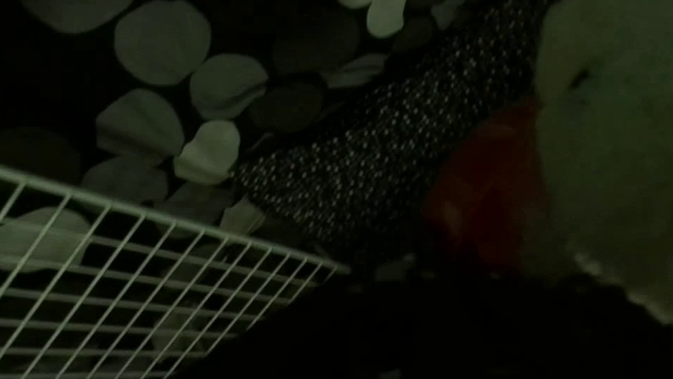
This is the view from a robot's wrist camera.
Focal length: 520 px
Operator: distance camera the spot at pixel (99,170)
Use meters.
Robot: 0.476 meters
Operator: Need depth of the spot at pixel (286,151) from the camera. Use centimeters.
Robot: 55.0 centimeters
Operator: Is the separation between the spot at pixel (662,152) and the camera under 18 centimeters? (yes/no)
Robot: yes
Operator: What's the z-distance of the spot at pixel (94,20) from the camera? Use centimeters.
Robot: 39.1 centimeters
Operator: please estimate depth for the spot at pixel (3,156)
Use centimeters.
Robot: 41.9 centimeters
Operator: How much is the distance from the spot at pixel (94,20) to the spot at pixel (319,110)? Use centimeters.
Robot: 23.6 centimeters
